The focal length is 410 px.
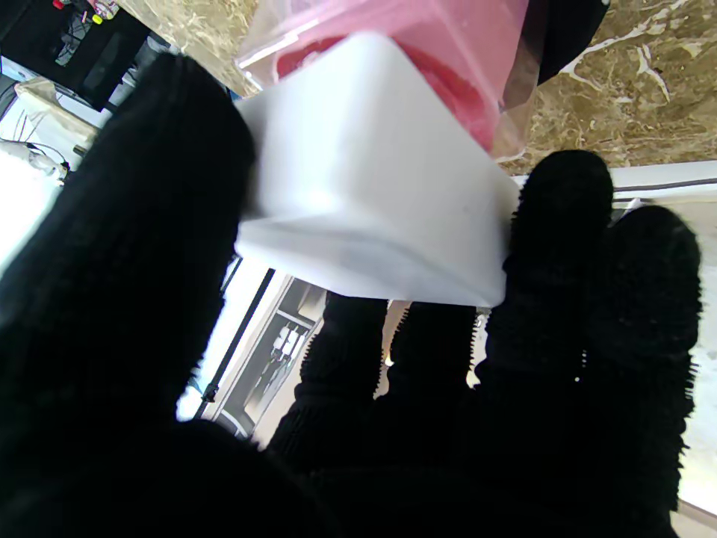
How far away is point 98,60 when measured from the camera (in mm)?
2309

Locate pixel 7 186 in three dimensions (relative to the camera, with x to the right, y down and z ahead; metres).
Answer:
(-2.192, -0.514, 2.646)

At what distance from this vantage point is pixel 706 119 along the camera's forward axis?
0.379 m

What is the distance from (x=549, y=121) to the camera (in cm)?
47.9

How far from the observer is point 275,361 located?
36.98 inches

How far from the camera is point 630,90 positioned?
15.25 inches

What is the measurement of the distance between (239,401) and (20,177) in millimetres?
2665

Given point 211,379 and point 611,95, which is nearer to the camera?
point 611,95

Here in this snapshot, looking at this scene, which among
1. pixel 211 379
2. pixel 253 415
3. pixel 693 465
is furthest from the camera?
pixel 211 379

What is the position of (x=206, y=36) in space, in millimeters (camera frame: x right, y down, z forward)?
(-236, -362, 651)

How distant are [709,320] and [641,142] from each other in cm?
21.2

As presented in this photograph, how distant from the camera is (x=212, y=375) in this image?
42.32 inches

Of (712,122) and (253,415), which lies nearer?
(712,122)

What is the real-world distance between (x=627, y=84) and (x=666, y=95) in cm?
3.8

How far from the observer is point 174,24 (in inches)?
25.96

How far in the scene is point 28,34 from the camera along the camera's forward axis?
2138mm

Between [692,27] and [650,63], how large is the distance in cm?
4.5

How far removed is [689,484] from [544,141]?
1.306 feet

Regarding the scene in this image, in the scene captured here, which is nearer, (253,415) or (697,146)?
(697,146)

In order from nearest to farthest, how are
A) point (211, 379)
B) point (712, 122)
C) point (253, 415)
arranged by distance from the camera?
point (712, 122)
point (253, 415)
point (211, 379)

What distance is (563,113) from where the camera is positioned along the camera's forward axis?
0.455 meters

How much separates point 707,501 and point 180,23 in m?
0.849

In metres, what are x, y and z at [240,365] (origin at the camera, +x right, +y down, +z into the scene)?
(-0.288, 0.238, 1.016)
